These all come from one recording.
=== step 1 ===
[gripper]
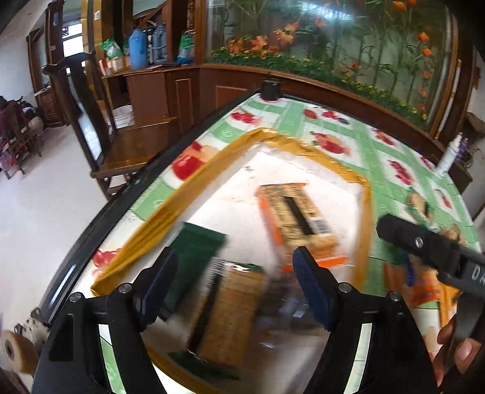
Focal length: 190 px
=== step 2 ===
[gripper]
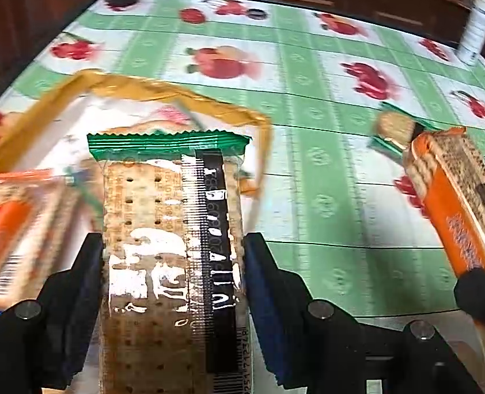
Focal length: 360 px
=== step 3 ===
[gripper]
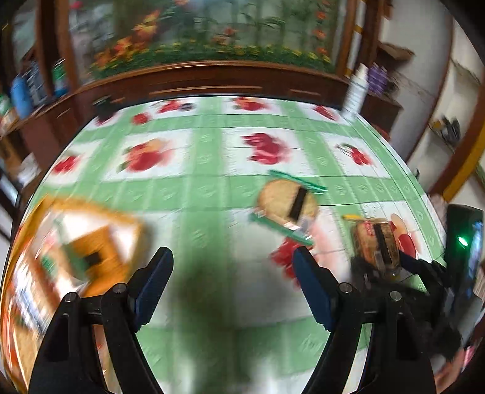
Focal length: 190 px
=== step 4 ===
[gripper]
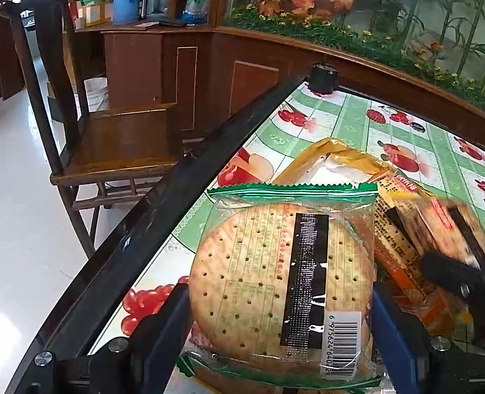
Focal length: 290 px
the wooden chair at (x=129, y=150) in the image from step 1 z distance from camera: 0.73 meters
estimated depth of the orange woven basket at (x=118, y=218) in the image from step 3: 0.17 meters
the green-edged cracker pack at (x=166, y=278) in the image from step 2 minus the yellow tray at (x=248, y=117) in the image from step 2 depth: -0.19 meters
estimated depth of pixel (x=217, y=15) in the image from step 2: 0.51 meters
